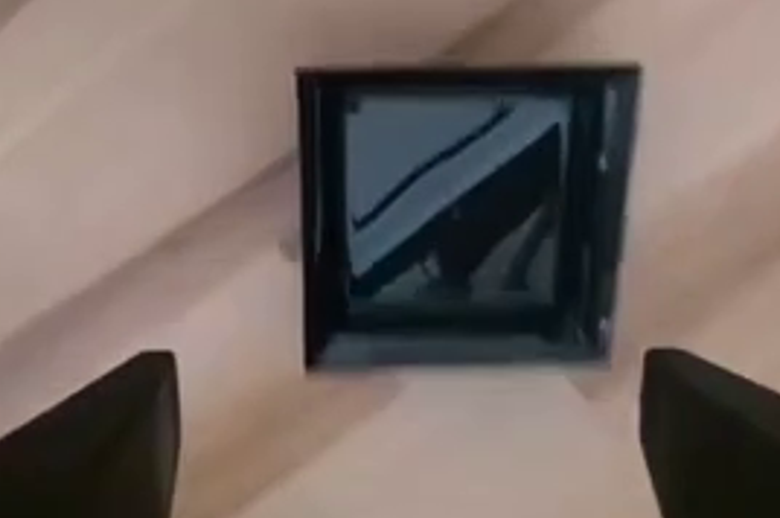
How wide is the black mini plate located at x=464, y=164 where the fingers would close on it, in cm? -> 6.2
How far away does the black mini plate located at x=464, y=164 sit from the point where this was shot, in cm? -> 18.1
